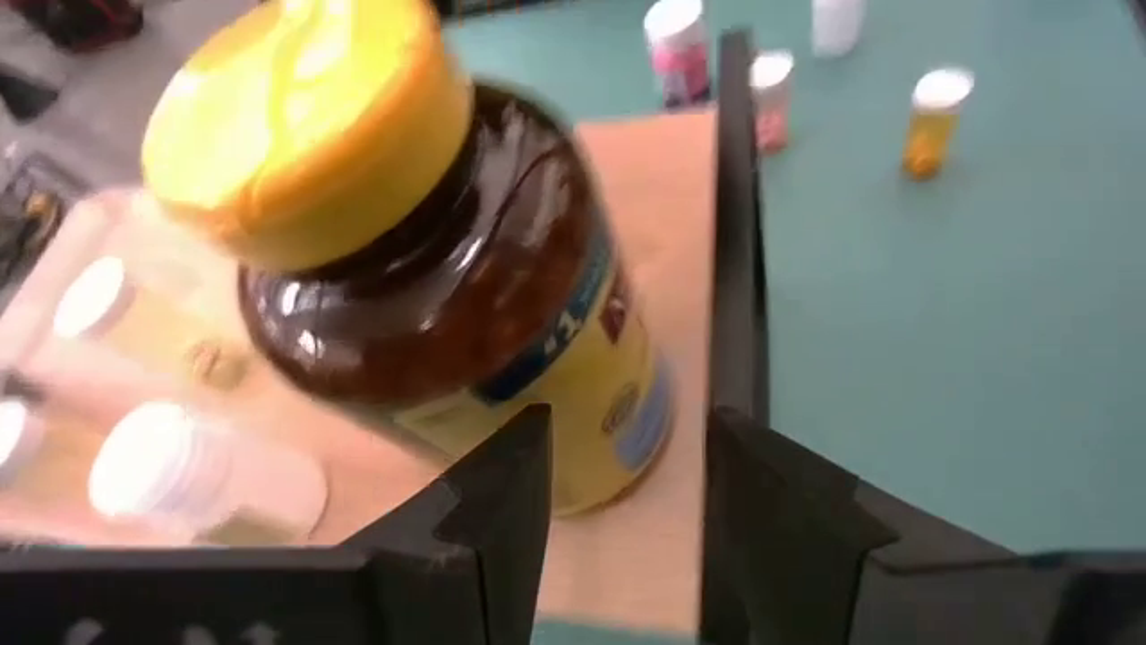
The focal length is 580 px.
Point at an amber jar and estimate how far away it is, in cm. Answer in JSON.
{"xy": [436, 289], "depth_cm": 8.8}
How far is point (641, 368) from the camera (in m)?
0.135
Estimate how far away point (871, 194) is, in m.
0.365
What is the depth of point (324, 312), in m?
0.092
